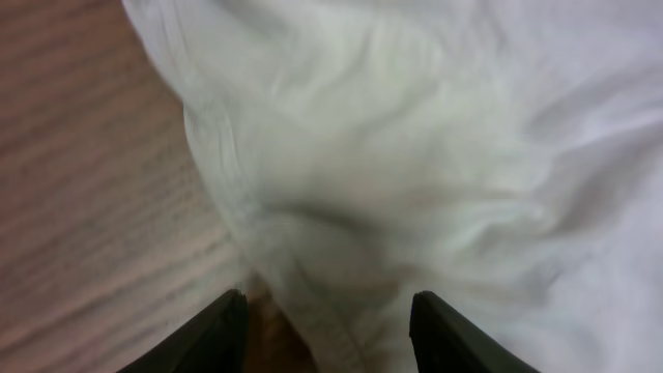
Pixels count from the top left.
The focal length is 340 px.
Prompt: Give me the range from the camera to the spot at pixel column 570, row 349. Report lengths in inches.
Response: Looks like 3.9 inches.

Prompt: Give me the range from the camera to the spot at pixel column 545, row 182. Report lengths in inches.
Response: Looks like 4.6 inches.

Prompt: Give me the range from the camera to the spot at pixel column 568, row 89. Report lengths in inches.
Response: Looks like 5.0 inches.

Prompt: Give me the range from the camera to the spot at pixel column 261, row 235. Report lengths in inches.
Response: Looks like 4.8 inches.

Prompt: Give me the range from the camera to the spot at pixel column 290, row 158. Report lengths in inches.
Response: Looks like 4.7 inches.

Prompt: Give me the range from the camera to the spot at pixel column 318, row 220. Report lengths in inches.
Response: Looks like 4.6 inches.

